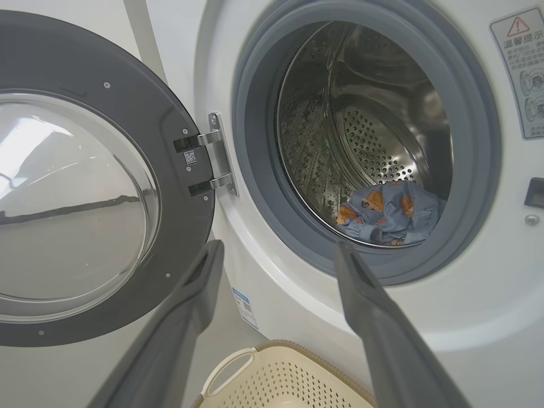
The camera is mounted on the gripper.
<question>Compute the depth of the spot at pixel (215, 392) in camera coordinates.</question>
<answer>About 43.0 centimetres</answer>
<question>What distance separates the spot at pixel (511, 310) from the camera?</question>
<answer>About 23.1 centimetres</answer>
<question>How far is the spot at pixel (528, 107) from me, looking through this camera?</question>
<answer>About 18.4 centimetres</answer>
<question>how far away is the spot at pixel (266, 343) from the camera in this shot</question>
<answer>About 48.5 centimetres</answer>
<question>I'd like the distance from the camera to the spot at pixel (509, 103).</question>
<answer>About 19.1 centimetres</answer>
